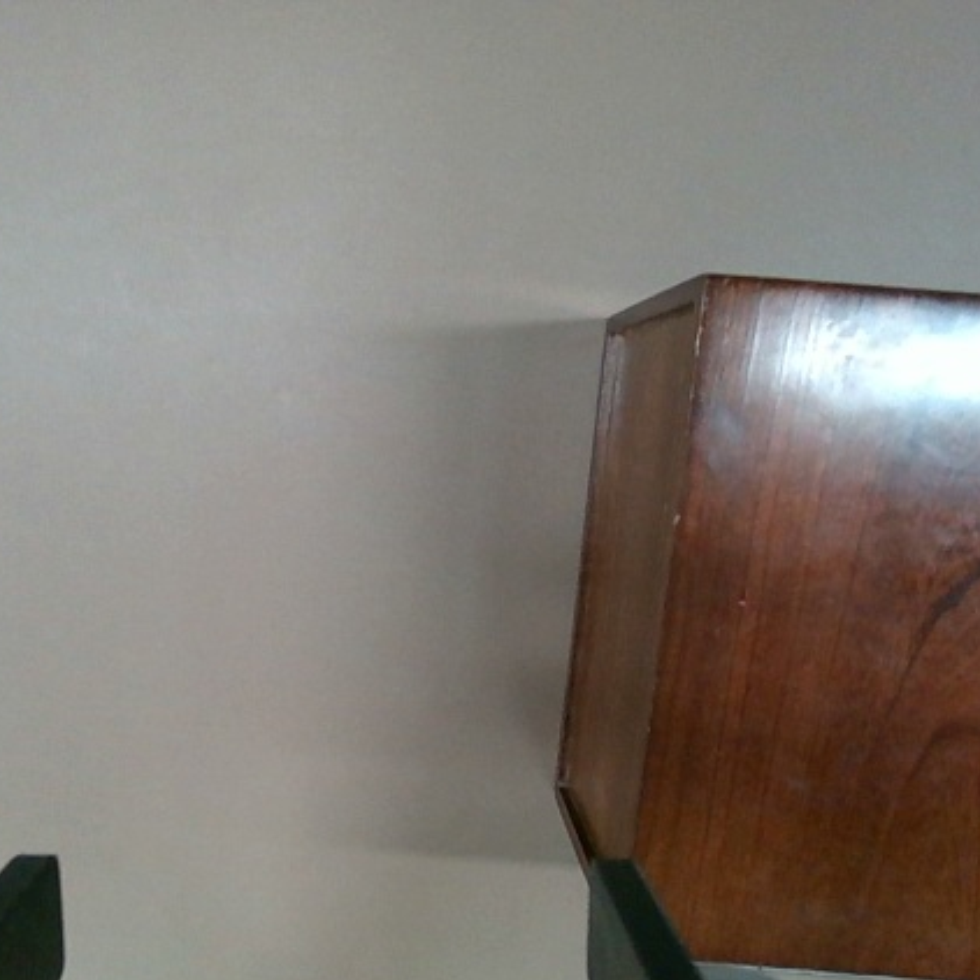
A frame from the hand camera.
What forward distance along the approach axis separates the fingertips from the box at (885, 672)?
approx. 27.2cm
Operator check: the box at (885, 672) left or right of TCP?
right
